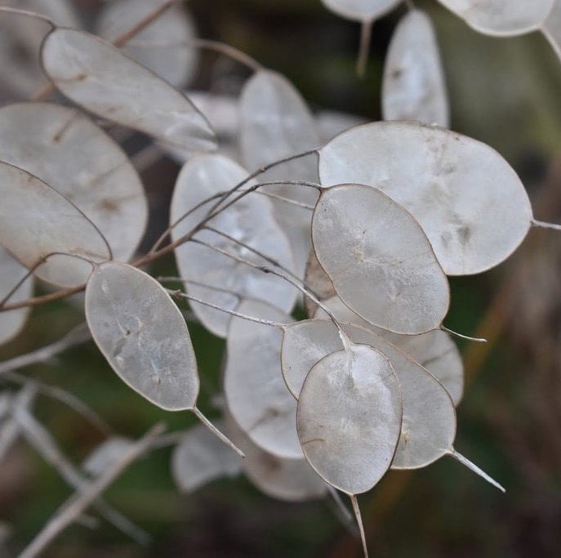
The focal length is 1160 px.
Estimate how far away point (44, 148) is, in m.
0.244
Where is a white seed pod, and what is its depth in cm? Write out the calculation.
Position in the image: (438, 187)
Edges: (339, 135), (523, 236)
Apparent span = sqrt((523 - 339)^2 + (236 - 135)^2) = 210 px
Physical span: about 4.0 cm
Distance = focal length * physical span / apparent span = 1160 * 4.0 / 210 = 22.1 cm
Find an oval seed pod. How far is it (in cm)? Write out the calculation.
Position in the image: (413, 386)
Edges: (291, 324), (503, 489)
Apparent span = sqrt((503 - 291)^2 + (489 - 324)^2) = 269 px
Physical span: about 5.0 cm
Distance = focal length * physical span / apparent span = 1160 * 5.0 / 269 = 21.6 cm
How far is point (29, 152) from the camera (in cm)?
24.3
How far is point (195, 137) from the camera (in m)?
0.250
